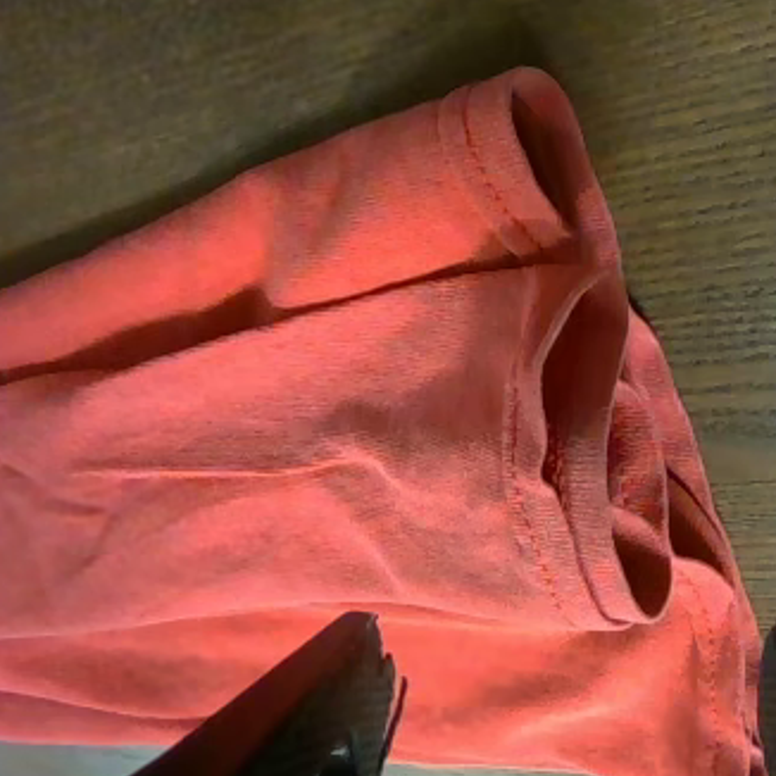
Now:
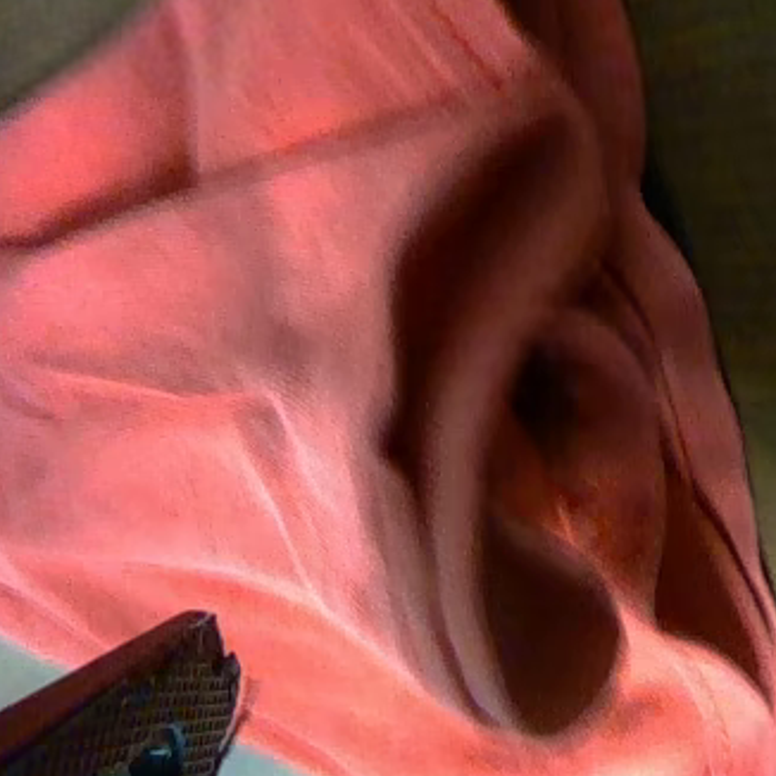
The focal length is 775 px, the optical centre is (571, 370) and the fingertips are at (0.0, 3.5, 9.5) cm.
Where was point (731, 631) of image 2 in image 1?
[706, 552]
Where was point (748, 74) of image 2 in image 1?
[669, 224]
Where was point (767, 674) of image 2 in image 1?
[729, 573]
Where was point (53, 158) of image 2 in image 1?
[106, 301]
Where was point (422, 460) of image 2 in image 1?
[570, 479]
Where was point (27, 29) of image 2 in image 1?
[64, 196]
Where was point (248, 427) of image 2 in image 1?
[338, 485]
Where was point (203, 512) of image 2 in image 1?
[279, 559]
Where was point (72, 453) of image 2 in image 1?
[127, 537]
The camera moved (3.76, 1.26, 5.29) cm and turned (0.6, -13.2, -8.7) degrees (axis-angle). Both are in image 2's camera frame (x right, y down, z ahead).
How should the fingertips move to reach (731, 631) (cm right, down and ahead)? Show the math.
Match in image 1: (706, 552)
Lens distortion: small
Without the rotation = (706, 552) rotated by (-0.6, 13.2, 8.7) degrees = (868, 607)
Disparity in x = 868 − 731 = 137 px
Pixels from centre = 868 − 571 = 297 px
Depth = (focal length × move right − pixels from centre × move ahead) ÷ disparity = (775 × 3.76 − 297 × 5.29) ÷ 137 = (2914 − 1571.13) ÷ 137 = 1342.87 ÷ 137 = 9.8 cm
Right of the camera = (x − centre x) × depth ÷ focal length = (731 − 571) × 9.8 ÷ 775 = 2.0 cm
Down from the camera = (y − centre y) × depth ÷ focal length = (631 − 370) × 9.8 ÷ 775 = 3.3 cm
Offset = (right, down, depth) − fingertips = (2.0, 3.3, 9.8) − (0.0, 3.5, 9.5) = (2.0, -0.2, 0.3) cm
Between the fingers? maybe
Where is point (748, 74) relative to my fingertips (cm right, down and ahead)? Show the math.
Match in image 1: (669, 224)
Lens distortion: small
Without the rotation = (669, 224) rotated by (-0.6, 13.2, 8.7) degrees = (881, 255)
Disparity in y = 255 − 74 = 181 px
Pixels from centre = 255 − 370 = -115 px
Depth = (focal length × move down − pixels from centre × move ahead) ÷ disparity = (775 × 1.26 − (-115) × 5.29) ÷ 181 = (976.5 − (-608.35)) ÷ 181 = 1584.85 ÷ 181 = 8.8 cm
Right of the camera = (x − centre x) × depth ÷ focal length = (748 − 571) × 8.8 ÷ 775 = 2.0 cm
Down from the camera = (y − centre y) × depth ÷ focal length = (74 − 370) × 8.8 ÷ 775 = -3.4 cm
Offset = (right, down, depth) − fingertips = (2.0, -3.4, 8.8) − (0.0, 3.5, 9.5) = (2.0, -6.9, -0.7) cm
Between the fingers? no
